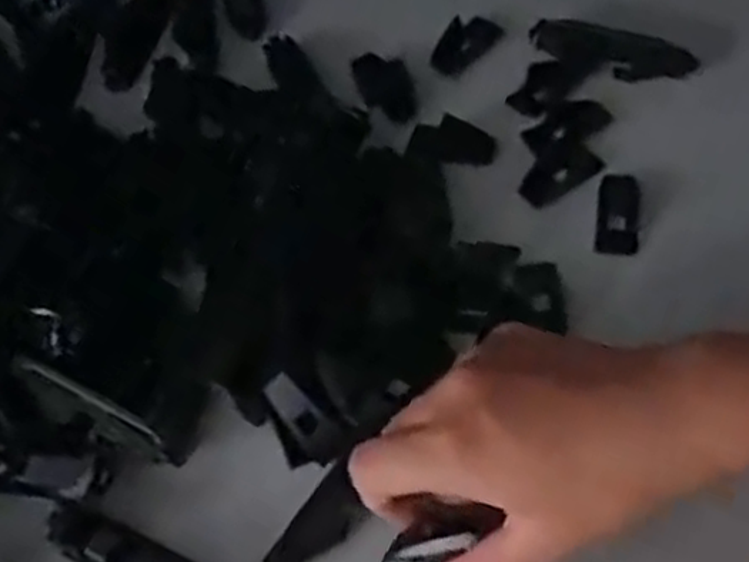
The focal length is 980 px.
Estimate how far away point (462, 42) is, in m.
0.49
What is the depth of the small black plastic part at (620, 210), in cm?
44.1
